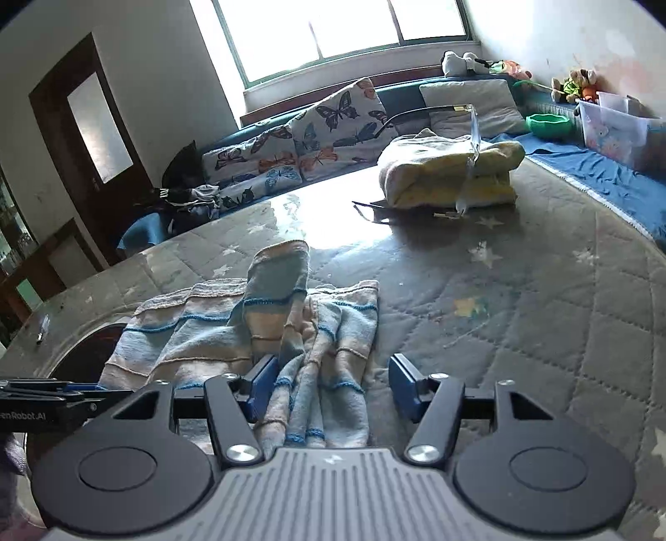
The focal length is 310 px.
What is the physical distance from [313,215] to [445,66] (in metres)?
1.934

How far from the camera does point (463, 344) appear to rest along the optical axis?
174 mm

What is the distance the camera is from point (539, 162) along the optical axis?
39.90 inches

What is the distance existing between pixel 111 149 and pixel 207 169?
131.9 cm

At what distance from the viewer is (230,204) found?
1.605m

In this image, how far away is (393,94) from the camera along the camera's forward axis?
1.564m

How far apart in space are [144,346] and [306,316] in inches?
5.67

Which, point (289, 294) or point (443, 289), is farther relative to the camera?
point (443, 289)

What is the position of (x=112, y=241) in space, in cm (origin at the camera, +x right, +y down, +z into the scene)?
(-197.8, -42.9, 230.6)

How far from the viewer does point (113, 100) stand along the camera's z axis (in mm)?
1510

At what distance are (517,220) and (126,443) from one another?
313 mm

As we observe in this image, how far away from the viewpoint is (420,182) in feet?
0.942

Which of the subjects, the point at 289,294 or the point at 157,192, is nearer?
the point at 289,294

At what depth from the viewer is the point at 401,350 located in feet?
0.611

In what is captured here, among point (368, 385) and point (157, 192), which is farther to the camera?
point (157, 192)

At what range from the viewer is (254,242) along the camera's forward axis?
0.374 meters

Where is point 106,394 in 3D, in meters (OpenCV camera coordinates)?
(-0.149, 0.070, 0.159)
